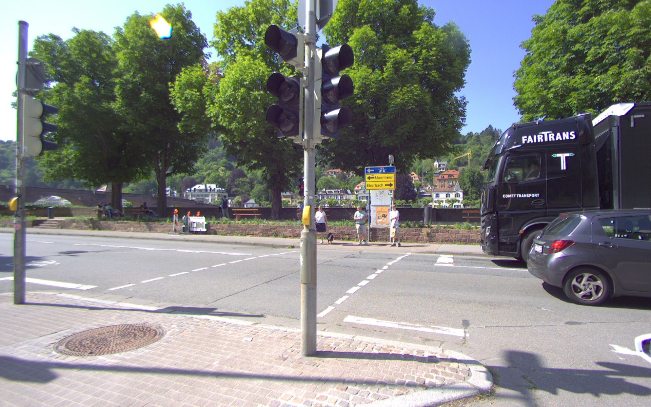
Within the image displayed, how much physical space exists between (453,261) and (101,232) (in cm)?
1934

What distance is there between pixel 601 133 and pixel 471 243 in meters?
6.52

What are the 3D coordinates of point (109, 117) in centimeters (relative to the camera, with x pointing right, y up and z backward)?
(-1641, 640, -2506)

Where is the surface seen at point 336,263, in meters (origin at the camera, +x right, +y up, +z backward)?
(0.22, -1.47, -8.98)

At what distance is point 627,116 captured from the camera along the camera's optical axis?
825 cm

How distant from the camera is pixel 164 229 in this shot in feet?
70.4

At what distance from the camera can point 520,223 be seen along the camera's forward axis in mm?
6689

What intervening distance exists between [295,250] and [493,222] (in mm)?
6697

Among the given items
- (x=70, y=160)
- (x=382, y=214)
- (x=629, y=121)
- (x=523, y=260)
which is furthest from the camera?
(x=70, y=160)

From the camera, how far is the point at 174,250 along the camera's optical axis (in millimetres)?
11358

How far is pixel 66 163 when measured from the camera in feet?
95.2

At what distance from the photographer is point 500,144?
9.31 metres

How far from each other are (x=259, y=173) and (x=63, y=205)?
2563cm

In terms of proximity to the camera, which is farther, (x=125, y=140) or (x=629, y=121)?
(x=125, y=140)

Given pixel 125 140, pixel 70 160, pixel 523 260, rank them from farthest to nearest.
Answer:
1. pixel 125 140
2. pixel 70 160
3. pixel 523 260

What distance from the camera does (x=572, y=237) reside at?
17.8 feet

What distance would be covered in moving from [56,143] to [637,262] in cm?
3359

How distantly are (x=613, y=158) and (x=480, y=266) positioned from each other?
4269 mm

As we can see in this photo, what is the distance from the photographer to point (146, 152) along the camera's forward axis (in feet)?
104

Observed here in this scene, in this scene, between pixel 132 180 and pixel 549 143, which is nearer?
pixel 549 143

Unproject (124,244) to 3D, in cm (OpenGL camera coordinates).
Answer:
(-798, -147, -1313)

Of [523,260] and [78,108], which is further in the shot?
[78,108]

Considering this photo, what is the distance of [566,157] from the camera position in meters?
8.76
